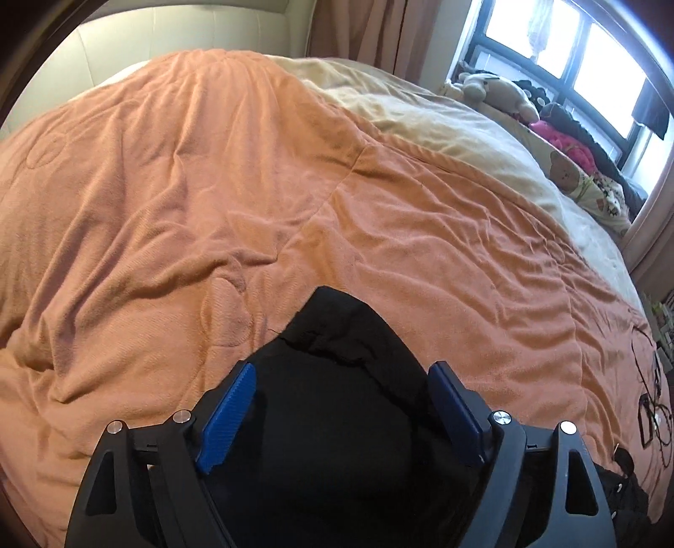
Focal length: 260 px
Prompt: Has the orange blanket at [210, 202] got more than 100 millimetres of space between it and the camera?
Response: Yes

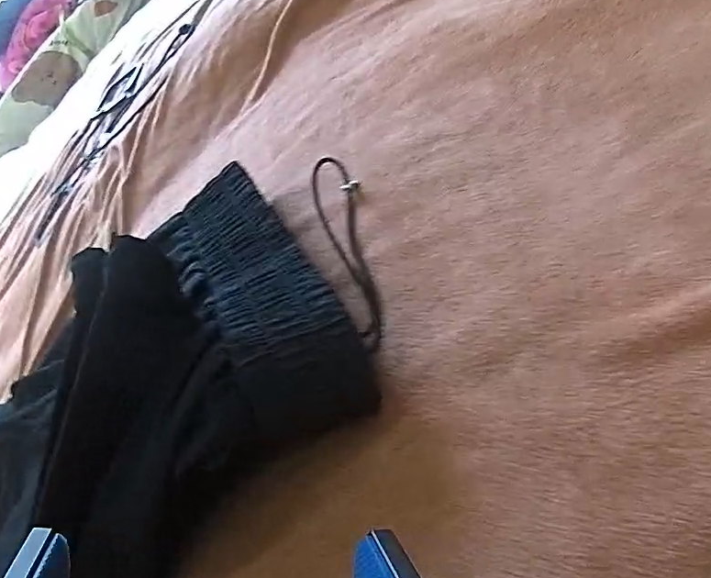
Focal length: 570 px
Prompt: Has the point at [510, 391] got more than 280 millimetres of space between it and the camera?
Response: No

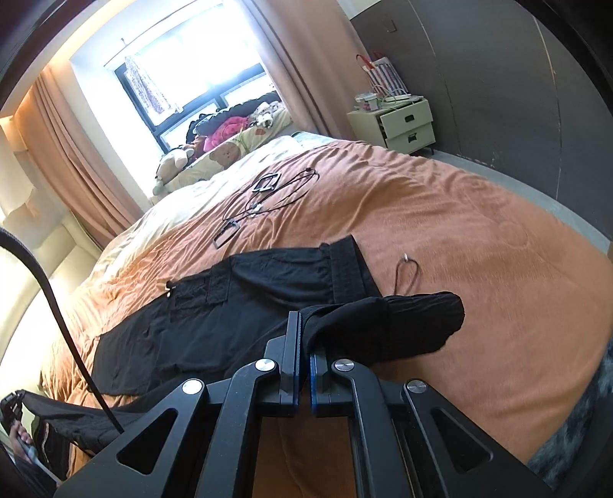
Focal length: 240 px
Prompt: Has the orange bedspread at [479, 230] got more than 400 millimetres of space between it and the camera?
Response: No

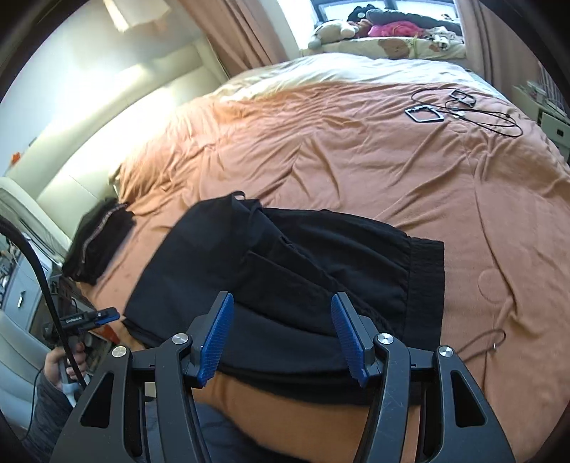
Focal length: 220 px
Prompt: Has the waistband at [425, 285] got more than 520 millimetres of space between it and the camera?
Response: No

